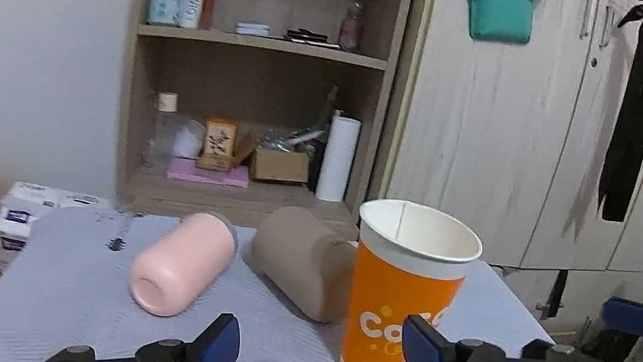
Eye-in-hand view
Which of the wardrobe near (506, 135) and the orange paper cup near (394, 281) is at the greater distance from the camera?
the wardrobe
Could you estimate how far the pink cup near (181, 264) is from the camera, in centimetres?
33cm
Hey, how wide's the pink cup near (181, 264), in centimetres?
6cm
